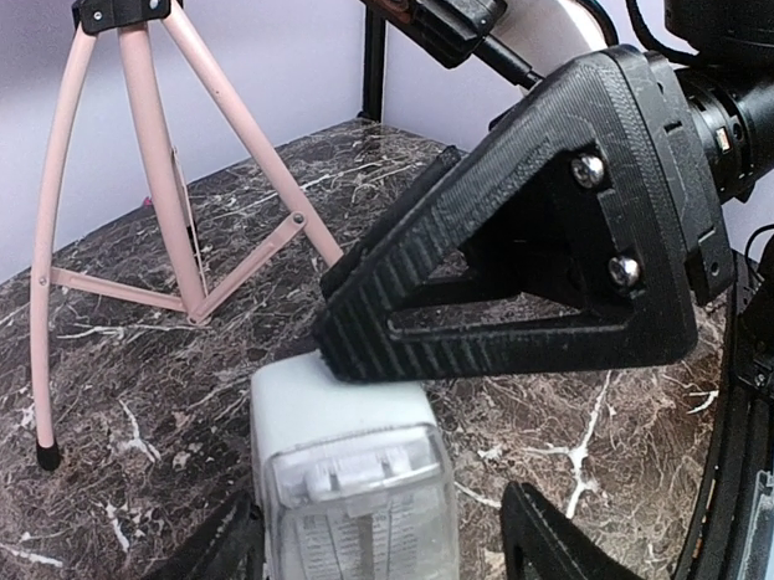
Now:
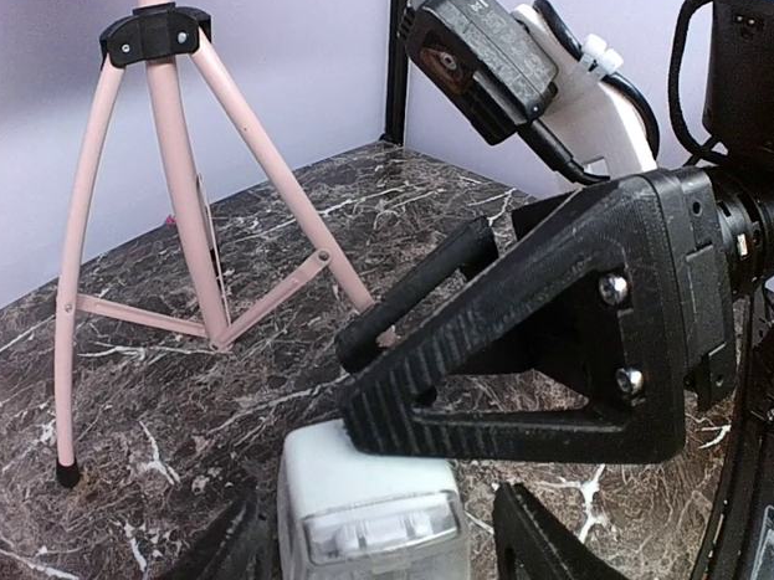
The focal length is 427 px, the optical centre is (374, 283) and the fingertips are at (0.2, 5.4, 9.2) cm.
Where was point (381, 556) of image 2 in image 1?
[356, 496]
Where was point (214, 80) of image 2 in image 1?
[186, 45]
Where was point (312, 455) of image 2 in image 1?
[282, 389]
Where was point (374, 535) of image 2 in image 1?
[348, 474]
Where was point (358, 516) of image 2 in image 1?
[330, 452]
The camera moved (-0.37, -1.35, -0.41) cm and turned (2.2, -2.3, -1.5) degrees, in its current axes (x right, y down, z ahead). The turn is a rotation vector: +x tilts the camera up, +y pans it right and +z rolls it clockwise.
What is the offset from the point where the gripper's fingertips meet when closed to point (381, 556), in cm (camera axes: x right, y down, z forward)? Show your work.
Same point in image 1: (356, 496)
Lens distortion: too large to triangulate
Depth ≈ 8.0 cm
Right of the camera ≈ 0.1 cm
Down from the camera ≈ 5.9 cm
From the fingertips = (right, down, depth) - fingertips = (0.1, 5.9, 8.0) - (0.2, 5.4, 9.2) = (-0.1, 0.5, -1.2) cm
If I closed now, would that point be between the fingertips? yes
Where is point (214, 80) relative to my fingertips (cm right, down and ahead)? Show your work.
Same point in image 1: (186, 45)
Lens distortion: too large to triangulate
Depth ≈ 20.0 cm
Right of the camera ≈ -8.6 cm
Down from the camera ≈ -10.9 cm
From the fingertips = (right, down, depth) - fingertips = (-8.6, -10.9, 20.0) - (0.2, 5.4, 9.2) = (-8.8, -16.3, 10.8) cm
If I closed now, would that point be between the fingertips? no
